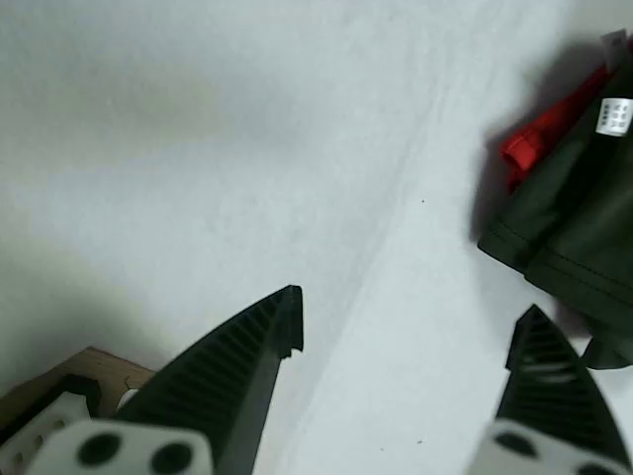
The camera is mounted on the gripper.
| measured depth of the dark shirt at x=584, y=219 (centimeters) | 19 |
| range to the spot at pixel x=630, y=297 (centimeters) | 19 |
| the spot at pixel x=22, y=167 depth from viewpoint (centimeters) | 18 |
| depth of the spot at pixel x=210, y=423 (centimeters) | 8 |
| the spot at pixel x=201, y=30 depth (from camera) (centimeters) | 19 |
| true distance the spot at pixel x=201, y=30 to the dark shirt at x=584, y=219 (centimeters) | 18 |
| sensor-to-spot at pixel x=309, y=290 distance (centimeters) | 21 |
